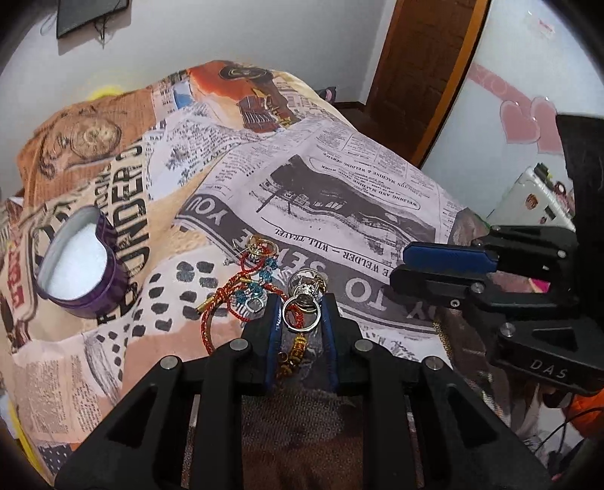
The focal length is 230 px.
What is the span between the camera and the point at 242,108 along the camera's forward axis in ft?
1.304

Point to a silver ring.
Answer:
[302,314]

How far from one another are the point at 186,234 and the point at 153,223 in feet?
0.259

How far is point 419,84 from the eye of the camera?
1.331 meters

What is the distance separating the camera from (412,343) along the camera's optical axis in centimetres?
10.5

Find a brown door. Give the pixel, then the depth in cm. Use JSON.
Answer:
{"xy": [422, 63], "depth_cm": 120.2}

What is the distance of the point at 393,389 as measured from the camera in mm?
56

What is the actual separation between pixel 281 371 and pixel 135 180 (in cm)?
25.1

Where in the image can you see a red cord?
(225, 297)

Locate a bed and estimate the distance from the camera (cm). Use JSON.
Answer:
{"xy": [377, 166], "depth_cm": 27.2}

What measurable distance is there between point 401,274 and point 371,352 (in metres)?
0.055

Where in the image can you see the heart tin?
(81, 264)

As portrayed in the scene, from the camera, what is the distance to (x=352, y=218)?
7.38 inches

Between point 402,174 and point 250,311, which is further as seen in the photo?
point 402,174

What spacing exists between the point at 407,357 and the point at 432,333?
0.021 meters

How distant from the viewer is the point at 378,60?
1486 millimetres

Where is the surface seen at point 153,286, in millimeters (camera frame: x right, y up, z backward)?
(-92, -27, -120)

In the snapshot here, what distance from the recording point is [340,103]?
182.5 centimetres

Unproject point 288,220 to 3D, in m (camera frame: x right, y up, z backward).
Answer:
(-0.011, 0.018, -0.178)

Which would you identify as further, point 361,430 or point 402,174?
point 402,174

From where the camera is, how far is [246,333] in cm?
8.7
